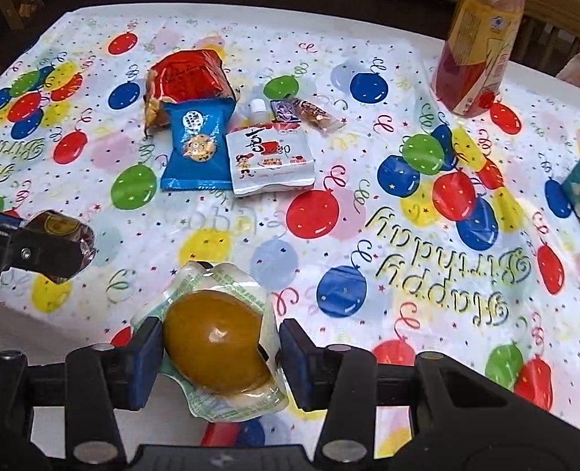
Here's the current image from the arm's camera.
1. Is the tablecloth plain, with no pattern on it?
No, it's patterned.
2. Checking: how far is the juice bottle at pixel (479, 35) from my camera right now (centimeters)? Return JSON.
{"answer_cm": 33.9}
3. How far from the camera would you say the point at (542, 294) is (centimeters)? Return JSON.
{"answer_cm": 32.3}
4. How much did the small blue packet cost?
I can't tell its price from the photo.
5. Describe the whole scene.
A table is covered with a white birthday tablecloth printed with colorful balloons and confetti. A few small snack packets sit together near the back, with a bottle at the upper right. In front, a black gripper is around a rounded brown item in a pale green and clear wrapper.
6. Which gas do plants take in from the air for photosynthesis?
Carbon dioxide.
